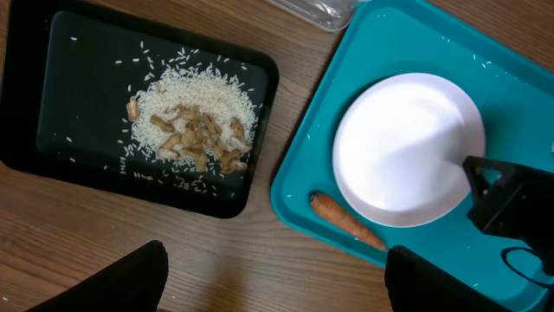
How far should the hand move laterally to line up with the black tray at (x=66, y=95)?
24.5cm to the left
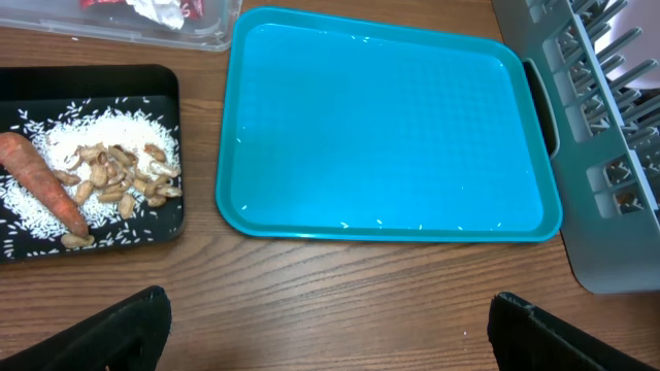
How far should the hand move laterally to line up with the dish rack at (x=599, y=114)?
31.1cm to the right
